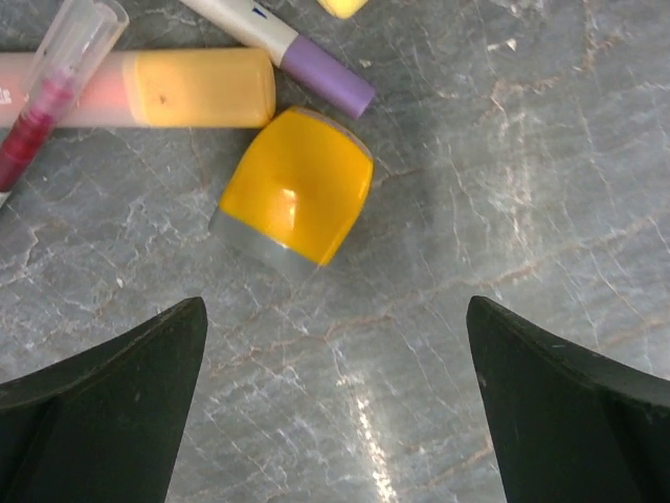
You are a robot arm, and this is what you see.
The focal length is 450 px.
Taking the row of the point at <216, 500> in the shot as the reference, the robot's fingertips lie above it.
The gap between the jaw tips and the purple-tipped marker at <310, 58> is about 8.0 centimeters.
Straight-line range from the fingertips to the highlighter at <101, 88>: 10.2 centimeters.
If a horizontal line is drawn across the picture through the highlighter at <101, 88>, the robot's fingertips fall below it.
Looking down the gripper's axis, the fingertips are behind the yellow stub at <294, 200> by 2.7 centimeters.
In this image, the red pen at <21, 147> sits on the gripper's left.
